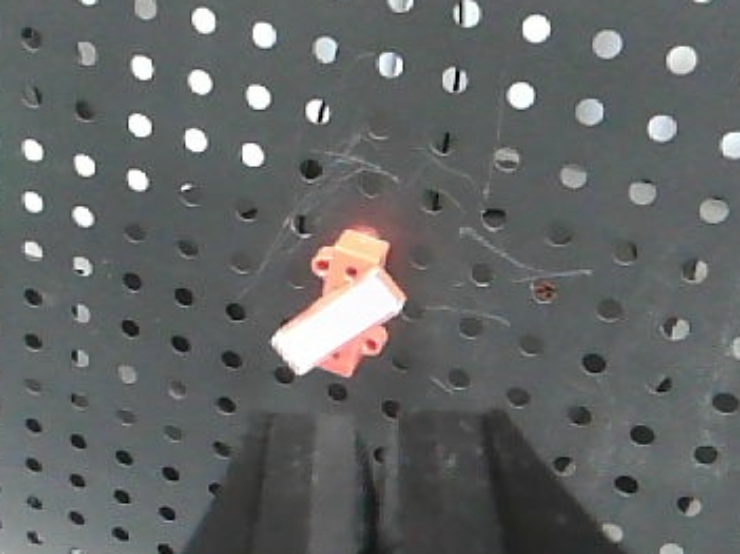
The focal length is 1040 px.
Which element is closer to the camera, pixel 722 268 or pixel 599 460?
pixel 722 268

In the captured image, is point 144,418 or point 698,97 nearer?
point 698,97

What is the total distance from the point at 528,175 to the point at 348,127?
0.045 m

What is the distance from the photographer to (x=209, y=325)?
0.293m

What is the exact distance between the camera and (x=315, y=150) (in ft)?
0.848

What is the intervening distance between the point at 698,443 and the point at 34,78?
7.61 inches

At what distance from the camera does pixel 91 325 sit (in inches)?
12.05

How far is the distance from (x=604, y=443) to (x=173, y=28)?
150 mm

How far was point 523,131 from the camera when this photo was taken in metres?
0.239

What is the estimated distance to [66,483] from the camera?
340 millimetres

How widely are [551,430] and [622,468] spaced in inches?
0.79

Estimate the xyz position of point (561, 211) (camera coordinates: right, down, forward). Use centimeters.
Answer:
(4.5, -1.5, 24.5)

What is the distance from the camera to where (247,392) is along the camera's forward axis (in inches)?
11.78

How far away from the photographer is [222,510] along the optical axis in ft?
0.307

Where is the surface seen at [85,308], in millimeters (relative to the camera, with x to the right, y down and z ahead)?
(-83, 9, 309)

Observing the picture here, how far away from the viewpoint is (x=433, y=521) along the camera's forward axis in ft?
0.294

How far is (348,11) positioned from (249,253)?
73 mm

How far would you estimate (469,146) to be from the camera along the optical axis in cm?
24.5

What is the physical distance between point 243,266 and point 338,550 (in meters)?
0.198

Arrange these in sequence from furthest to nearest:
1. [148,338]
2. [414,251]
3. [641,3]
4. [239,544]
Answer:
[148,338] → [414,251] → [641,3] → [239,544]

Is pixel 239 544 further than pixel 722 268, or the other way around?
pixel 722 268

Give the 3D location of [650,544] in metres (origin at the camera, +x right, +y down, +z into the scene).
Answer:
(0.073, 0.069, 0.279)

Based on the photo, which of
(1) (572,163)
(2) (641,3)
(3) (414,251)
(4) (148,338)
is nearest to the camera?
(2) (641,3)
